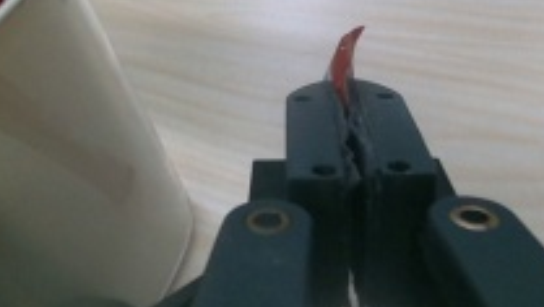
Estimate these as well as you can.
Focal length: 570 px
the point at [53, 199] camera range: 16.2 centimeters
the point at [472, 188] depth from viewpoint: 23.0 centimeters
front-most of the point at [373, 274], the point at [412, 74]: the point at [373, 274]
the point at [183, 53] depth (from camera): 32.4 centimeters
